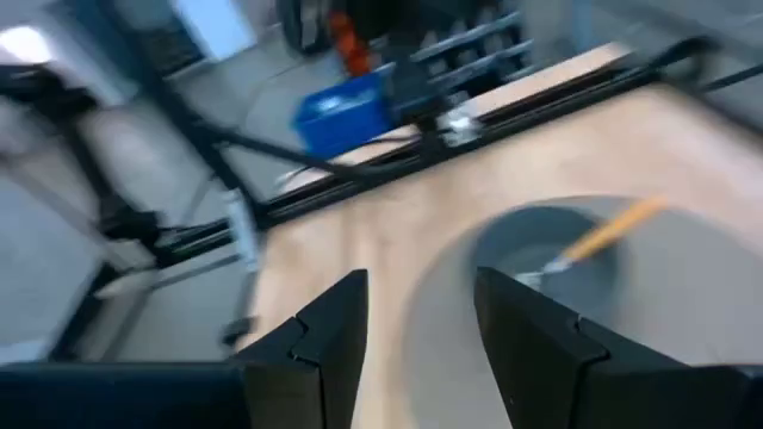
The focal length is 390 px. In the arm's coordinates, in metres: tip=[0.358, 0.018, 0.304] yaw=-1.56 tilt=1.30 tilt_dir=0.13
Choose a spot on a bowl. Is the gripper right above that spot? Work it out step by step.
Bowl: pixel (547, 253)
Spot straight below the gripper: below the picture
Offset right in the picture ~ 0.073 m
Offset up in the picture ~ 0.266 m
Picture right, in the arm's axes = (cos(yaw), sin(yaw)) = (cos(-1.56), sin(-1.56)) = (0.011, -1.000)
Picture up, in the arm's axes = (-sin(yaw), cos(yaw)) = (1.000, 0.011)
Move = offset right * picture right + offset up * picture up = 0.073 * (0.011, -1.000) + 0.266 * (1.000, 0.011) = (0.267, -0.070) m
New position = tip + move = (0.358, 0.018) + (0.267, -0.070) = (0.625, -0.052) m
Distance to move = sqrt(0.267**2 + (-0.070)**2) = 0.276 m
Lined up (within 0.02 m)? 0.276 >= 0.02, so no
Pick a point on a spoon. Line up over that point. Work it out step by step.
Spoon: pixel (610, 227)
Spot straight below the gripper: below the picture
Offset right in the picture ~ 0.131 m
Offset up in the picture ~ 0.222 m
Picture right, in the arm's axes = (cos(yaw), sin(yaw)) = (cos(-1.56), sin(-1.56)) = (0.011, -1.000)
Picture up, in the arm's axes = (-sin(yaw), cos(yaw)) = (1.000, 0.011)
Move = offset right * picture right + offset up * picture up = 0.131 * (0.011, -1.000) + 0.222 * (1.000, 0.011) = (0.223, -0.129) m
New position = tip + move = (0.358, 0.018) + (0.223, -0.129) = (0.581, -0.111) m
Distance to move = sqrt(0.223**2 + (-0.129)**2) = 0.258 m
Lined up before the move (within 0.02 m)? 0.258 >= 0.02, so no
